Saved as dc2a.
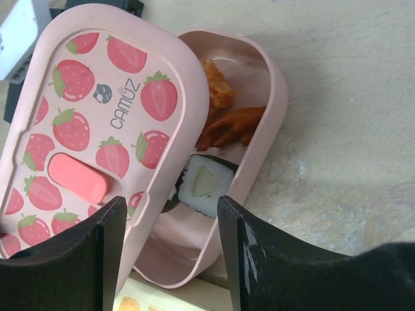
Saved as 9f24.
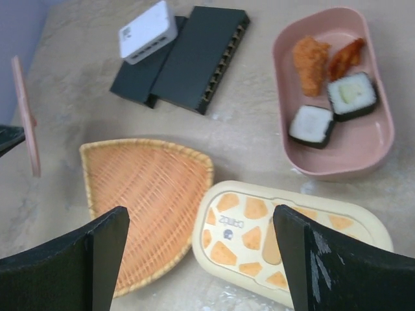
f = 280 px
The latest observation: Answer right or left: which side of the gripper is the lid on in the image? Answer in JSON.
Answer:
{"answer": "left"}
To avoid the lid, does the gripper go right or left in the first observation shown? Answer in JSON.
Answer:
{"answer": "right"}
